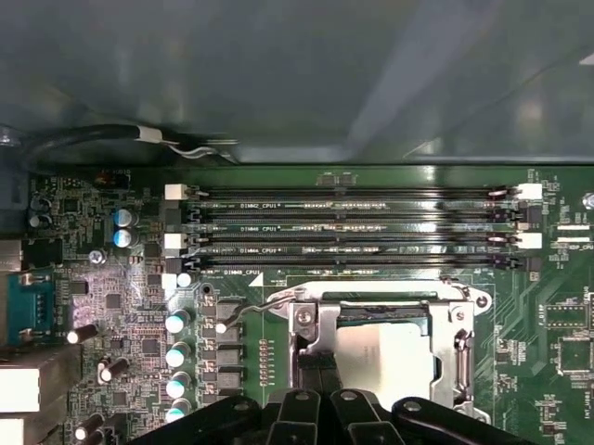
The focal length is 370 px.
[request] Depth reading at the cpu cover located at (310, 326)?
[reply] 16.4 centimetres
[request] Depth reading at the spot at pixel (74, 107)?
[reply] 9.9 centimetres
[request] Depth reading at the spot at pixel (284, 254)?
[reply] 16.8 centimetres
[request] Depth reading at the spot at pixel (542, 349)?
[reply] 17.0 centimetres
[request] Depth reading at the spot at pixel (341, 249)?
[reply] 16.7 centimetres
